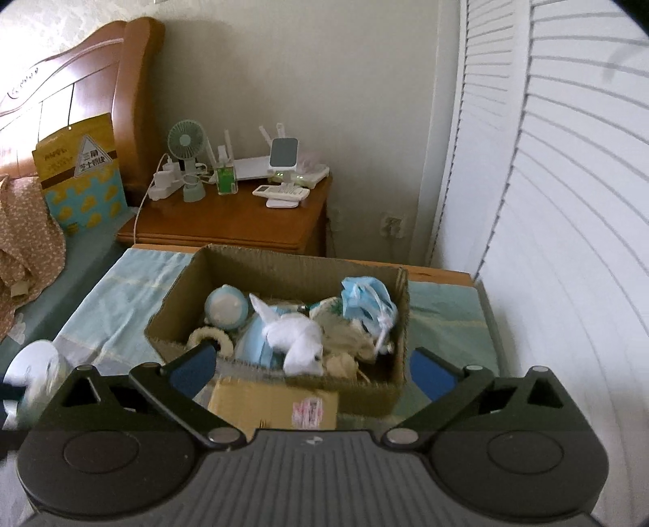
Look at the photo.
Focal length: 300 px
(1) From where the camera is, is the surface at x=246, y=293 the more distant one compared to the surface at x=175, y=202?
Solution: No.
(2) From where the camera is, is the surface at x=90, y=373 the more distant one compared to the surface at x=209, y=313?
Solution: No.
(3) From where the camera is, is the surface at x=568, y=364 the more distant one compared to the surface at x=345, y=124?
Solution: No.
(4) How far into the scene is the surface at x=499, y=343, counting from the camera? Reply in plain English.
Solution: The depth is 0.314 metres.
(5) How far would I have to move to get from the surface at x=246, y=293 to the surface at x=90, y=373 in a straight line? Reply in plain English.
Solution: Somewhere around 0.287 metres.
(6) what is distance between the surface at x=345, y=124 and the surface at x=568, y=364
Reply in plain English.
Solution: 0.789 metres
